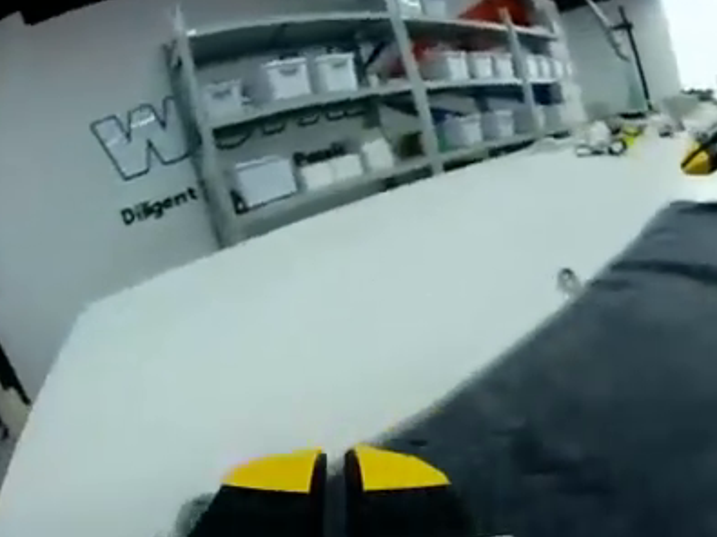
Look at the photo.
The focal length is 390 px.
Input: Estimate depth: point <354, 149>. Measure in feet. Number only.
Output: 10.0
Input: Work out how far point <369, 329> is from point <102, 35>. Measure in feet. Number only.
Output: 9.5
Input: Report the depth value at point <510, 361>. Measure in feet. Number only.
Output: 0.8
